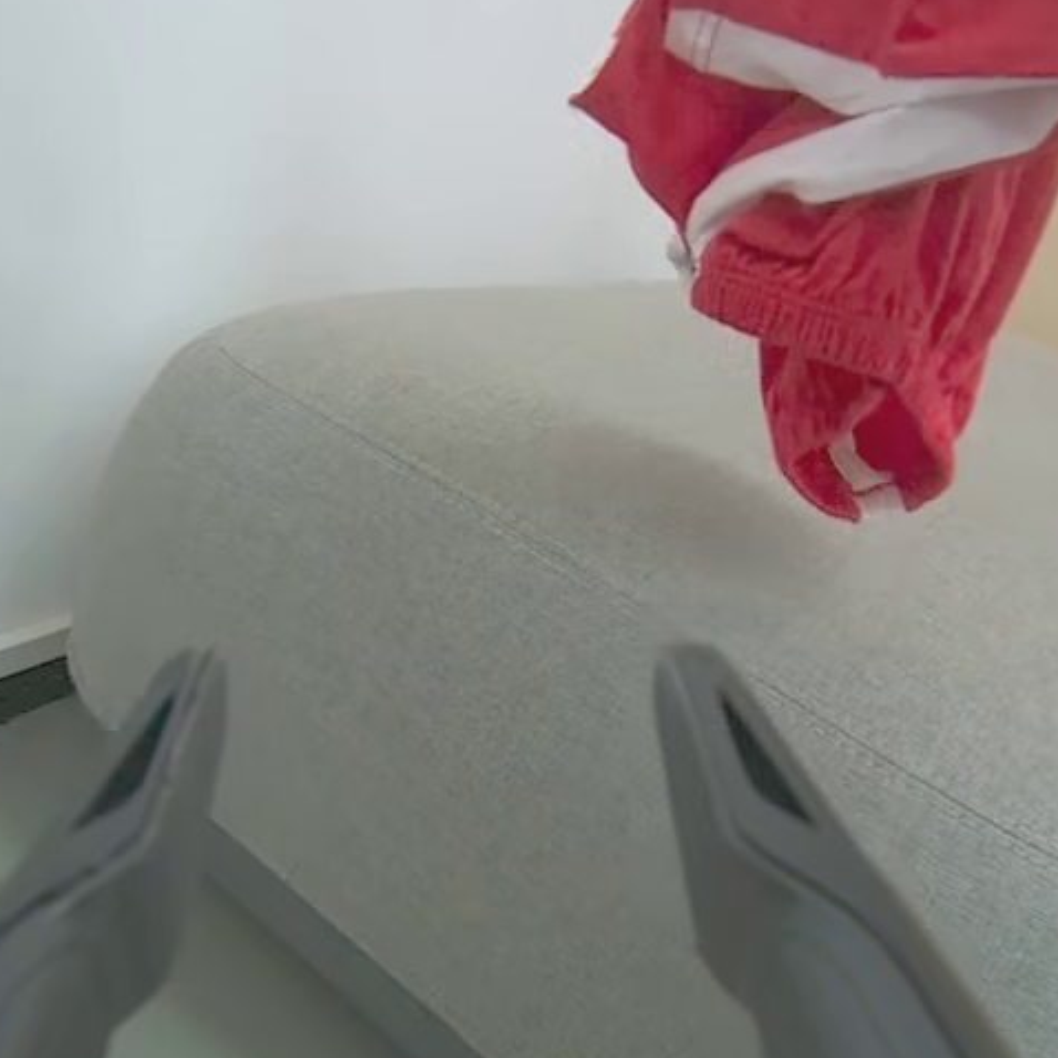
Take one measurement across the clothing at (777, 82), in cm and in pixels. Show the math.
True span ~ 14.9 cm
Edges: (625, 19), (1055, 197)
Apparent span = sqrt((1055 - 625)**2 + (197 - 19)**2) = 465 px
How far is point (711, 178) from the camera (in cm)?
35.3
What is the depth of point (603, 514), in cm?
47.0
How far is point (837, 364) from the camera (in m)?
0.36
